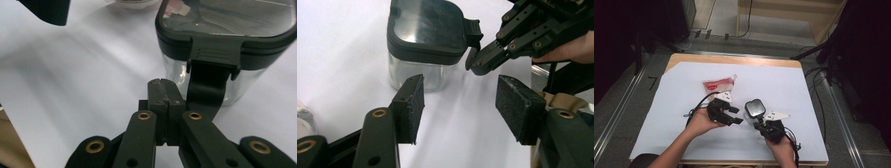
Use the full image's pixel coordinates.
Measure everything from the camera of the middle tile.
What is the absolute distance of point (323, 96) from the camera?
167 millimetres

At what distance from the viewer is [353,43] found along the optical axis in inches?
8.19

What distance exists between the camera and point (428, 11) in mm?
148

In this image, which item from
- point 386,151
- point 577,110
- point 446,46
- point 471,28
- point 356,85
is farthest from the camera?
point 577,110

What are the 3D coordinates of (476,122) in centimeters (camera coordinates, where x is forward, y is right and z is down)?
(20.4, 4.1, 5.2)

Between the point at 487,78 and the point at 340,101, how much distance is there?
202mm

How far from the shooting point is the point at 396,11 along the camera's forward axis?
0.135 m

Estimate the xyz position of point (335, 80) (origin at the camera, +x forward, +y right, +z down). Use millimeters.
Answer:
(179, -131, -5)

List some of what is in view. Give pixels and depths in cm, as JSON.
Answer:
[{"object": "container", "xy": [426, 38], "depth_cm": 13.2}]

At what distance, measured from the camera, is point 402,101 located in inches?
2.77

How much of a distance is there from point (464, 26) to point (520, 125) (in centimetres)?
11.4

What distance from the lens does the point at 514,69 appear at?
27.1 cm

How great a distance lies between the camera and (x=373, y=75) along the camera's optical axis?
0.195 meters

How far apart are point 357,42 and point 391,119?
0.624 ft

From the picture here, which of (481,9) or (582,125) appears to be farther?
(481,9)

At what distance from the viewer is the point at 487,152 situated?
18.9 centimetres

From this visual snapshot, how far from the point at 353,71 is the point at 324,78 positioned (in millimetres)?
31

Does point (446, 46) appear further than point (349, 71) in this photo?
No
